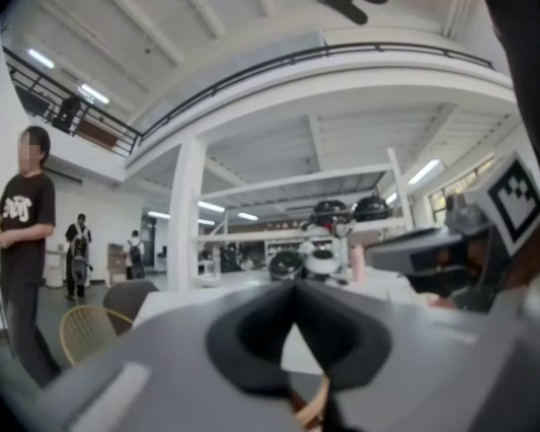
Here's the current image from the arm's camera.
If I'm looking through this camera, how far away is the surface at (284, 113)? 4.4 ft
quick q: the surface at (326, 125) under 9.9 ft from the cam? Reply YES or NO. YES
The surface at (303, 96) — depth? 3.8 ft
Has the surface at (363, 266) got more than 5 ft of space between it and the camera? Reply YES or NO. NO
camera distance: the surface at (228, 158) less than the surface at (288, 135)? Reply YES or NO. NO
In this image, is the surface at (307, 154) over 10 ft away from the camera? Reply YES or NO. NO
